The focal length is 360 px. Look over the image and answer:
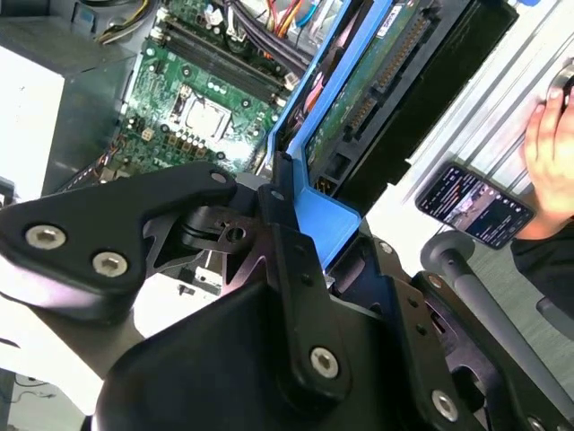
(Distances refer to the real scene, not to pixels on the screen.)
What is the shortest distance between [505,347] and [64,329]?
0.529 metres

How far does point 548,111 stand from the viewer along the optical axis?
1.356ft

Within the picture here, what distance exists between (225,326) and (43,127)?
1.010 ft

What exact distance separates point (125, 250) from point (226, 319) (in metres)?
0.024

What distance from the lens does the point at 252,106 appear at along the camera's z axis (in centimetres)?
42.2

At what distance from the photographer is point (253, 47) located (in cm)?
37.7

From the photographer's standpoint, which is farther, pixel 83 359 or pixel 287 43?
pixel 287 43

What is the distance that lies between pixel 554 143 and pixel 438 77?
1.351 ft

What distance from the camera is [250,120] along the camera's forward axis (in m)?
0.430

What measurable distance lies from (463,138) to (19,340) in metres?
0.494

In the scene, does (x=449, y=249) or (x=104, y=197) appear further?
(x=449, y=249)

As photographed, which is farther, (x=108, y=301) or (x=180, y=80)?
(x=180, y=80)

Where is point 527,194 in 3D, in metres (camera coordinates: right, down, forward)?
(0.340, -0.027, 0.495)

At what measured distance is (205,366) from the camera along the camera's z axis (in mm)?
61

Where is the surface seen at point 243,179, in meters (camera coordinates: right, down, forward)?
(-0.015, -0.012, 0.126)

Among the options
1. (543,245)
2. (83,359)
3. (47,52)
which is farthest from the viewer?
(543,245)

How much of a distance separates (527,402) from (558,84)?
469 millimetres

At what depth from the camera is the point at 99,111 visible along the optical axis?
1.224 ft

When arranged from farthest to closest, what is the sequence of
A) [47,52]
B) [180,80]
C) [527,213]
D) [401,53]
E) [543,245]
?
[543,245] → [527,213] → [180,80] → [47,52] → [401,53]

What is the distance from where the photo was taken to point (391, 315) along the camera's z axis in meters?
0.091

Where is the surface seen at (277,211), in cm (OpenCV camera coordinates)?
(-0.3, -0.1, 10.9)

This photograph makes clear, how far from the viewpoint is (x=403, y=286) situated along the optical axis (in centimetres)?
10.0

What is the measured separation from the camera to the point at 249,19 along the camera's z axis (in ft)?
1.056
